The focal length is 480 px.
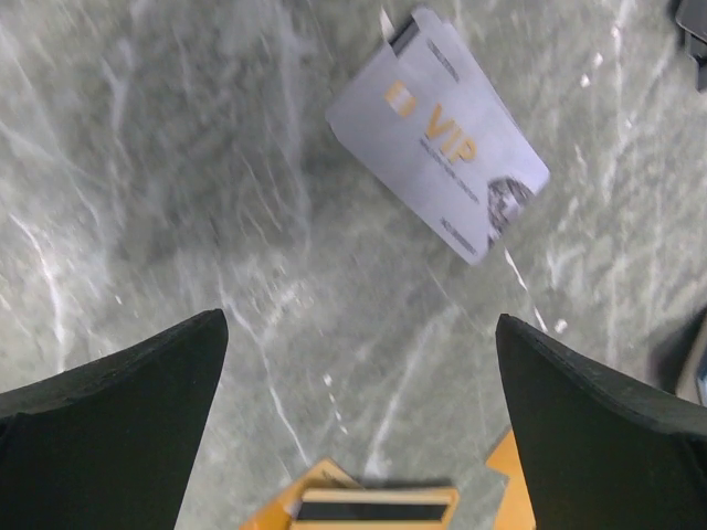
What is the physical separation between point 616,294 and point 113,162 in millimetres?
248

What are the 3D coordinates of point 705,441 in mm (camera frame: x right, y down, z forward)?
(41, 21, 53)

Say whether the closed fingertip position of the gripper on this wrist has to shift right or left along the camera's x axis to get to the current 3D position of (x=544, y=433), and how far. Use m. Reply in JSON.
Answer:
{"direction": "right", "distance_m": 0.041}

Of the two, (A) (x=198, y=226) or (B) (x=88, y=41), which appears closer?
(B) (x=88, y=41)

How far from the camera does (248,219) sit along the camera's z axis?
0.583ft

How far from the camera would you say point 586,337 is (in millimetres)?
257

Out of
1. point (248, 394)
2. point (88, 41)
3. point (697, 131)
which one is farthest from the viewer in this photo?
point (697, 131)

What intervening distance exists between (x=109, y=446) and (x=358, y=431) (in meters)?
0.153

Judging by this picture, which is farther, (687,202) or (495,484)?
(495,484)

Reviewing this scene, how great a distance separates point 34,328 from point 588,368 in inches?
6.78

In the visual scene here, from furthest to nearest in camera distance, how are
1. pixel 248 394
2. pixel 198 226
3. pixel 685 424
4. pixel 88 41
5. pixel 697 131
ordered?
1. pixel 697 131
2. pixel 248 394
3. pixel 198 226
4. pixel 88 41
5. pixel 685 424

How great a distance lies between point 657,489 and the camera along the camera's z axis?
61 mm

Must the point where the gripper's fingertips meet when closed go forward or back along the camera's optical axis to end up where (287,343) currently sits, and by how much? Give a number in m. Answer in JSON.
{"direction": "forward", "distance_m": 0.050}

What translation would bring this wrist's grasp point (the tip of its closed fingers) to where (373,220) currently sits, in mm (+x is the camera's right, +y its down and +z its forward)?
(7, -37, 45)

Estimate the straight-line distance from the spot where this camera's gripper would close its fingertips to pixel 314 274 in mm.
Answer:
50

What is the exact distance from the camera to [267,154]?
17.2 centimetres

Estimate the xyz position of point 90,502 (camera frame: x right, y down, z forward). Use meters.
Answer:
(-0.045, 0.041, 0.083)

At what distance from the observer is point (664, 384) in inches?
11.68

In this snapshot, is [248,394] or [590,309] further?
[590,309]

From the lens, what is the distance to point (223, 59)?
158 millimetres

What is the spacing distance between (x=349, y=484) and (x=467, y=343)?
0.090 m

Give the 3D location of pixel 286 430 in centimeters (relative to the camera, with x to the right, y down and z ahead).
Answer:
(-2.9, 7.3, 21.3)

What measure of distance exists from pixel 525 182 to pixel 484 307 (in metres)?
0.062

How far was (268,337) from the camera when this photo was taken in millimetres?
196

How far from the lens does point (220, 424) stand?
7.94 inches

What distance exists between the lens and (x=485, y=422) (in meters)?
0.253
